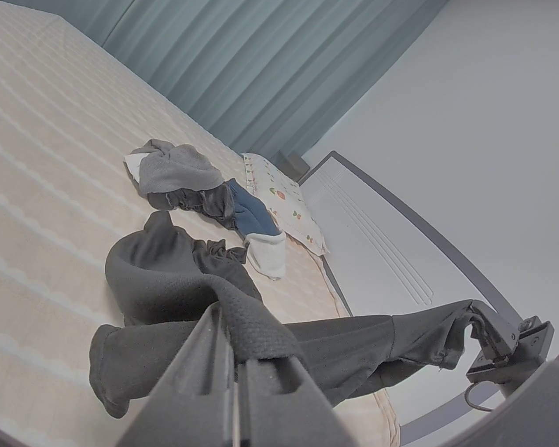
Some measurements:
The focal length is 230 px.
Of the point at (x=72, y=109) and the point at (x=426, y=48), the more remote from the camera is the point at (x=426, y=48).
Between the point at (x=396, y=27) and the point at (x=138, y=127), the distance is 2.03 m.
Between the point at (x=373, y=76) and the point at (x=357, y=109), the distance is 0.33 m.
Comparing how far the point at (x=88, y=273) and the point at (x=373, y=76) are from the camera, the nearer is the point at (x=88, y=273).
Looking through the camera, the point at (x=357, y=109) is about 1.61 m away.
